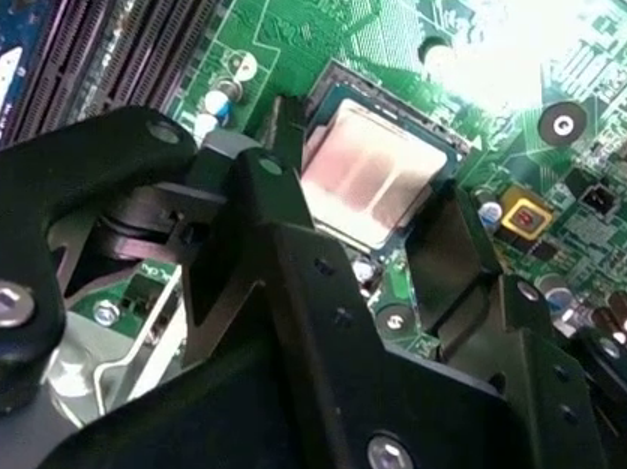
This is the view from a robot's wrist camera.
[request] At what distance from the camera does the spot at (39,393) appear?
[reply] approximately 7.1 cm
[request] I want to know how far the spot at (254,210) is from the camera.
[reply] approximately 9.9 cm
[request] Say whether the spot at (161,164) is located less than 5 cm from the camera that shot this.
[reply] no
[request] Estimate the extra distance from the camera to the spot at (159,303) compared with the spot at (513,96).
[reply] approximately 2.7 cm
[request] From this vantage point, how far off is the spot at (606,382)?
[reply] approximately 11.4 cm
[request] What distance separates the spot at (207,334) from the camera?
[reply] approximately 10.0 cm
